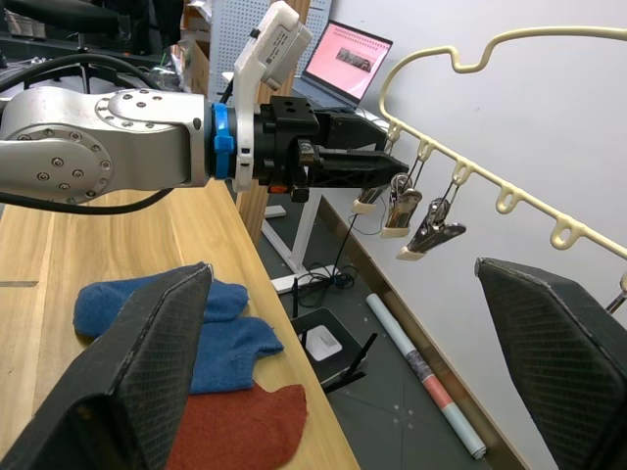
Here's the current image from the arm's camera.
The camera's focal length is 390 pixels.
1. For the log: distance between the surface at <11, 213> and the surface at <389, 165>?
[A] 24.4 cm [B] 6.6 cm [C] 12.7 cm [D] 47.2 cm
[D]
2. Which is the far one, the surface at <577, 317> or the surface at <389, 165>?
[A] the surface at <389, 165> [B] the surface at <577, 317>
[A]
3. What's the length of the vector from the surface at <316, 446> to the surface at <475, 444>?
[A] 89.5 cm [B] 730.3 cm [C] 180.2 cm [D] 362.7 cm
[A]
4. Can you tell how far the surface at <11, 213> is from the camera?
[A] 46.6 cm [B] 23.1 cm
[A]
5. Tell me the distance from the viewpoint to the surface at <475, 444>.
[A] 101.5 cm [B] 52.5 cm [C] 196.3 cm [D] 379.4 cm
[A]
